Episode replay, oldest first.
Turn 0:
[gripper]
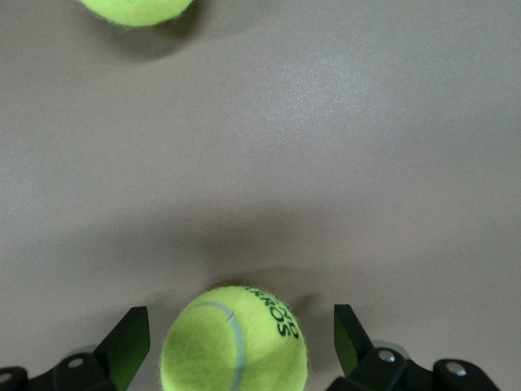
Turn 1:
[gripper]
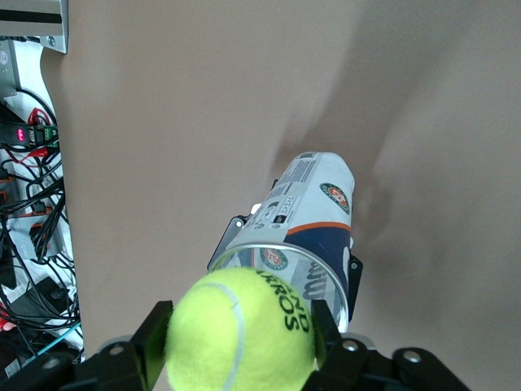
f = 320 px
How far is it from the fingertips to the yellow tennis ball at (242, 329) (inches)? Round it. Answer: about 2 in
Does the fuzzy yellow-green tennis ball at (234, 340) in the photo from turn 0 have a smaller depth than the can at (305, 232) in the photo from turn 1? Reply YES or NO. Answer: YES
